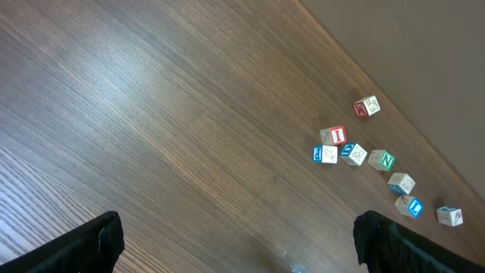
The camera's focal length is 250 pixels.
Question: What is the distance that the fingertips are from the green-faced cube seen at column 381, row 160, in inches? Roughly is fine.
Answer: roughly 18 inches

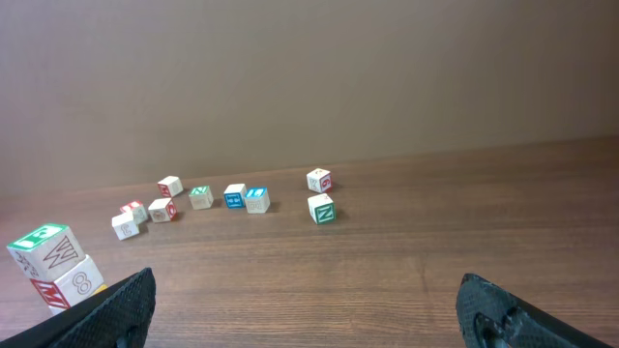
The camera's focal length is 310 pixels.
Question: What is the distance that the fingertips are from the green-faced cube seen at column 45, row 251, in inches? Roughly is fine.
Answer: roughly 9 inches

